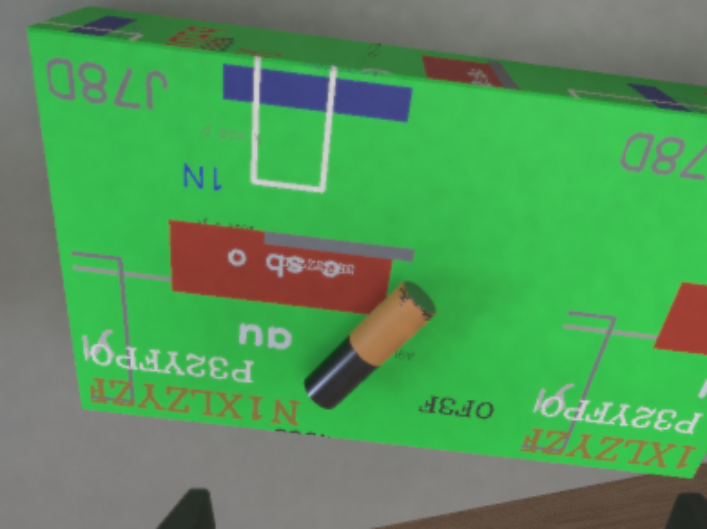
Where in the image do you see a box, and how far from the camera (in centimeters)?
(450,185), 19.0 centimeters

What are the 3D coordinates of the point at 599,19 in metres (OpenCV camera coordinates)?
(0.076, -0.076, 0.209)

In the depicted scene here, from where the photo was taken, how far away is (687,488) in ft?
4.365

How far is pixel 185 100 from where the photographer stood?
18.2cm

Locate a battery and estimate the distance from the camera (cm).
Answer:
[370, 345], 20.0 cm

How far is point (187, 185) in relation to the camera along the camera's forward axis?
193mm

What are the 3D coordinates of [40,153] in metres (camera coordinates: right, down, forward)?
(-0.112, -0.039, 0.237)

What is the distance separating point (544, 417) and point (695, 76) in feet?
0.403

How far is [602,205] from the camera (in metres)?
0.190

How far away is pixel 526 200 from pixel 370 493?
182 mm

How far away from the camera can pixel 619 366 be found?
0.710ft

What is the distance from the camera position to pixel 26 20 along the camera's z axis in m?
0.216

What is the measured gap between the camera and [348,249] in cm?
20.0

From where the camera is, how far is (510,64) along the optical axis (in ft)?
0.688
